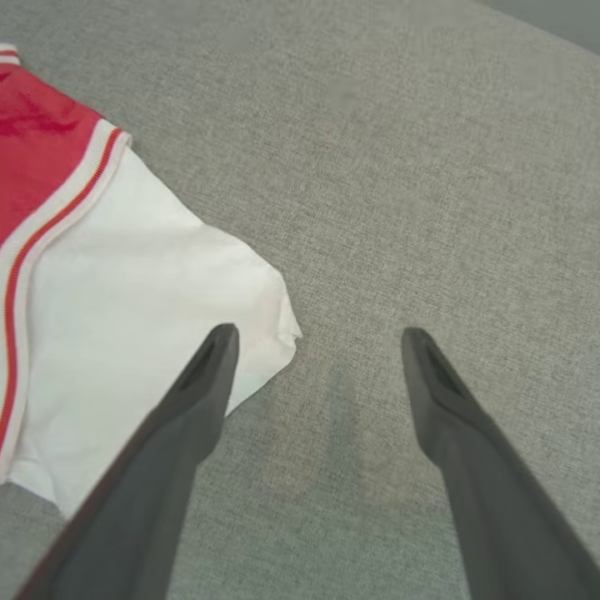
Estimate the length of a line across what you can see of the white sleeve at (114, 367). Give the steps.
True size ≈ 13.2 cm
Edge pixels: (19, 484), (225, 233)
Apparent size = √((225 − 19)² + (484 − 233)²) = 325 px
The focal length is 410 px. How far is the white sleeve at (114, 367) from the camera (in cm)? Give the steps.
Depth = focal length × true size / apparent size = 410 × 13.2 / 325 = 16.7 cm
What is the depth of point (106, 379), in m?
0.166
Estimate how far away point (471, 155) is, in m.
0.207
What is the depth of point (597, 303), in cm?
19.8
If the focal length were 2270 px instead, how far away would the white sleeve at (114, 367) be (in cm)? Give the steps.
Depth = focal length × true size / apparent size = 2270 × 13.2 / 325 = 92.2 cm
